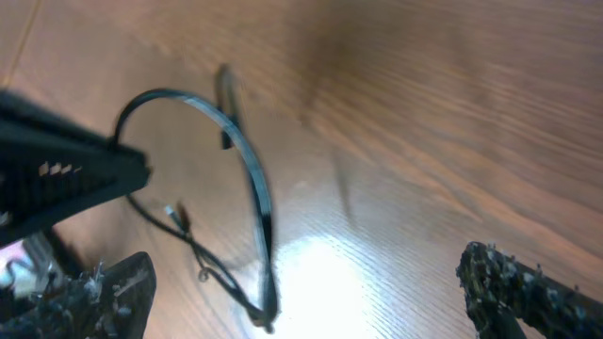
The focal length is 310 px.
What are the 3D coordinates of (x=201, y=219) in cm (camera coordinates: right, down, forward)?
(-12.8, 6.8, 40.1)

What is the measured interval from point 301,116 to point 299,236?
5.30 inches

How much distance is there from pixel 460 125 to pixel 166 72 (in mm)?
408

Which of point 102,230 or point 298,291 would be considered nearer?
point 298,291

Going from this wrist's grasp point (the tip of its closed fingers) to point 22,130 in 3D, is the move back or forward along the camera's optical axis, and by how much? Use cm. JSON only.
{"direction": "forward", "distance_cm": 4.1}

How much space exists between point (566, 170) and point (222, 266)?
0.355m

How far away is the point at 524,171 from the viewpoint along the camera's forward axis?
0.248 meters

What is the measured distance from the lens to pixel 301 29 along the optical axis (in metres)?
0.359

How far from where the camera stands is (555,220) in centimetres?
23.6

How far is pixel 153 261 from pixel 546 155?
473 mm

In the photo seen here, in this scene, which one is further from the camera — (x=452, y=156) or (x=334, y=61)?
(x=334, y=61)

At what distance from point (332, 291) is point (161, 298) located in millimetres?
255

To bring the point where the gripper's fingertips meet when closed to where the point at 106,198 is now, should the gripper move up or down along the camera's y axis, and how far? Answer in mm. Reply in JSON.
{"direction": "up", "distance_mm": 19}

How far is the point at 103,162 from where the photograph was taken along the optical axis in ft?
0.496

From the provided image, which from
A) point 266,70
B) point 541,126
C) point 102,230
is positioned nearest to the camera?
point 541,126

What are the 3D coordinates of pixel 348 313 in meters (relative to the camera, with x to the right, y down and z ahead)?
(0.049, 0.144, 0.302)

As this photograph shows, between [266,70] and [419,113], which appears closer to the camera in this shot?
[419,113]

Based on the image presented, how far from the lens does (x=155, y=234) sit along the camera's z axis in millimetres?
438

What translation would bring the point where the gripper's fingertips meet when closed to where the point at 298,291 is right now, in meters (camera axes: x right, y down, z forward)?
(0.000, 0.098, 0.234)

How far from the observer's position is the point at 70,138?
0.503 ft

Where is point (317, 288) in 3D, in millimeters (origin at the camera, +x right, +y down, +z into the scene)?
(19, 126, 320)

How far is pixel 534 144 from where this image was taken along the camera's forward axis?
24.7cm

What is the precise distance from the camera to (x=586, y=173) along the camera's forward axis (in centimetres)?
23.1

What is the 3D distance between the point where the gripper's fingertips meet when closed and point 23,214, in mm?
134

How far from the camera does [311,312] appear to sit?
0.320m

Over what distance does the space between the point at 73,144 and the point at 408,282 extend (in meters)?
0.275

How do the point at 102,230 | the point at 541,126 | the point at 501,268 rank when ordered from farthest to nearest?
1. the point at 102,230
2. the point at 541,126
3. the point at 501,268
